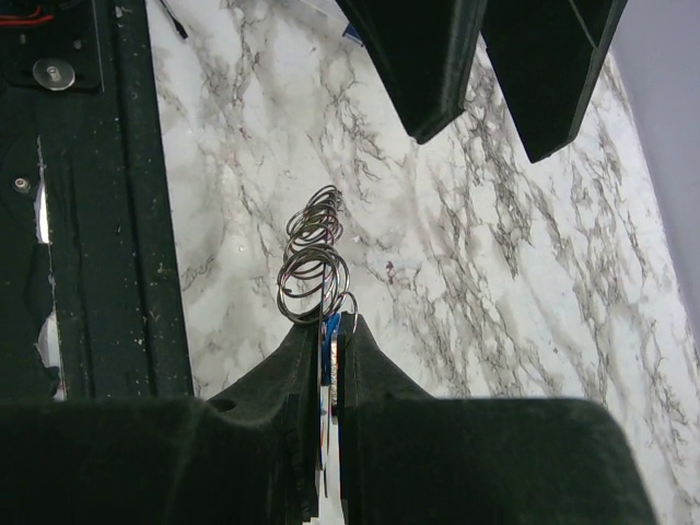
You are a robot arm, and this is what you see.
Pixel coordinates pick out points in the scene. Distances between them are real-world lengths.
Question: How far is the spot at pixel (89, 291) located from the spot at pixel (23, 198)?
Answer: That's roughly 8.9 centimetres.

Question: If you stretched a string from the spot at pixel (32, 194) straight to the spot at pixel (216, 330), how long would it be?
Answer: It's about 18.3 centimetres.

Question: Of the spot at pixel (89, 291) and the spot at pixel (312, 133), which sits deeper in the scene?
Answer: The spot at pixel (312, 133), I'd say.

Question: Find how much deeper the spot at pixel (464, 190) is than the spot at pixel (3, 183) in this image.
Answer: The gap is 18.4 centimetres.

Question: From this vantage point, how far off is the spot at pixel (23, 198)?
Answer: Looks like 33.8 centimetres.

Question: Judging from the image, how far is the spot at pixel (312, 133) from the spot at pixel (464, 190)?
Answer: They're about 19.5 centimetres apart.

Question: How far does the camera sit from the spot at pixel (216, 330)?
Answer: 37.6 centimetres, roughly.

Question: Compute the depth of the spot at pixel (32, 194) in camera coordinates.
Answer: 34.1 centimetres from the camera.

